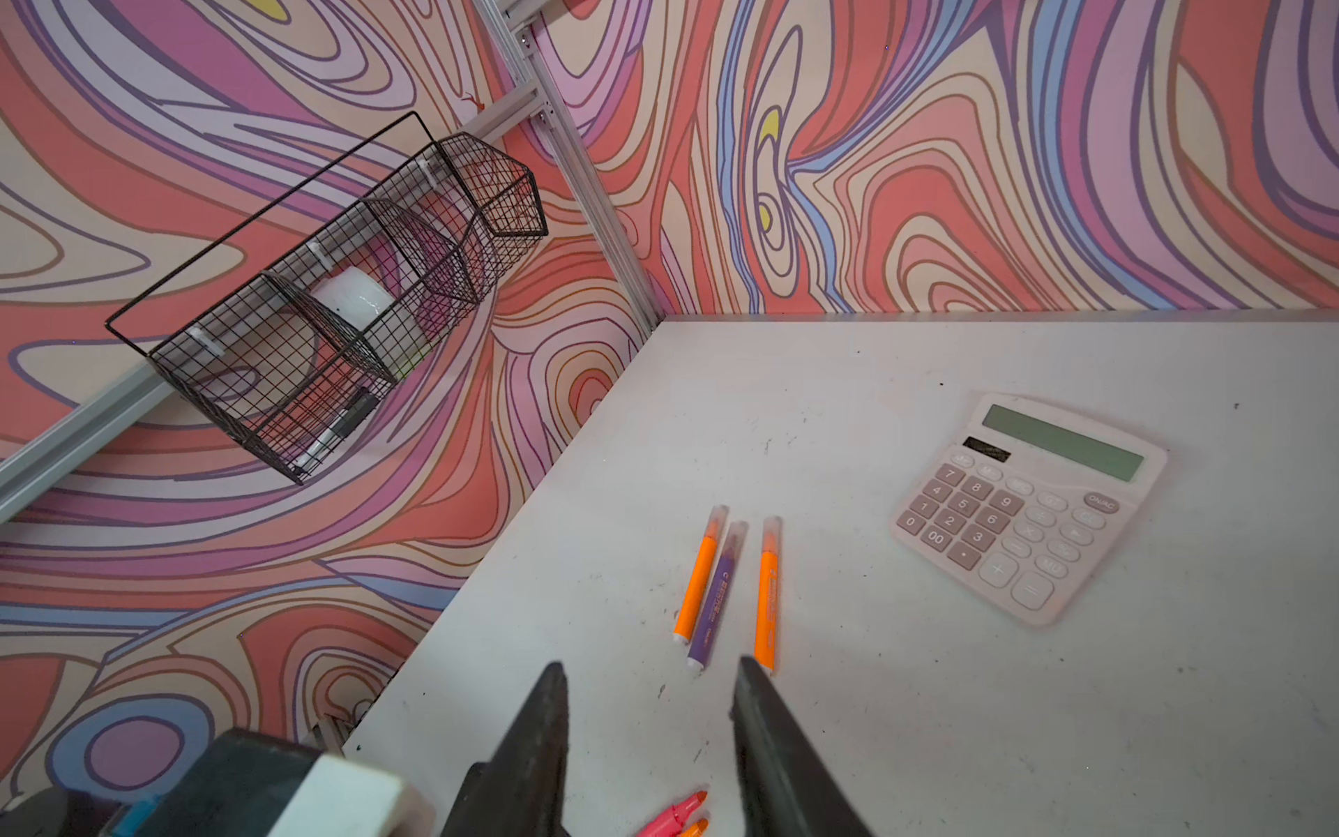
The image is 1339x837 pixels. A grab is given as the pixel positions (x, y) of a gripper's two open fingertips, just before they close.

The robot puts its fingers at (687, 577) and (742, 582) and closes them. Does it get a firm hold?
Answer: Yes

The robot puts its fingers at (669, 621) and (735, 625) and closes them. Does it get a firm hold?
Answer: Yes

